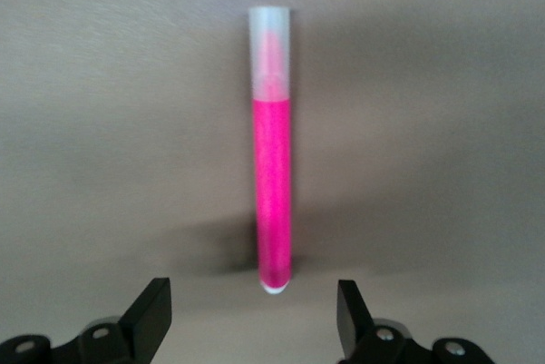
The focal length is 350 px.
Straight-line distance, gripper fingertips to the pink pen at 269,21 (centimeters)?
It measures 11.9 centimeters.

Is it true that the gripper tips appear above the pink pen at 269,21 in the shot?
No.

